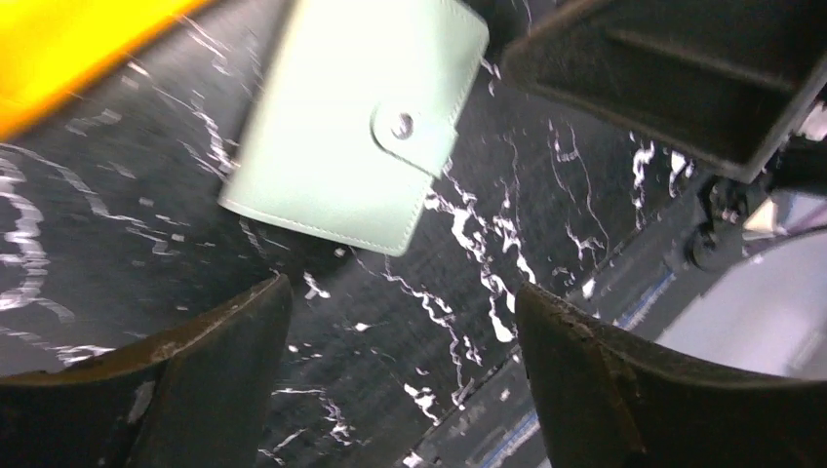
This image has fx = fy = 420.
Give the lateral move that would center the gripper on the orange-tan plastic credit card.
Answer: left 80 mm
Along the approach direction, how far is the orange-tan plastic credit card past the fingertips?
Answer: 21 mm
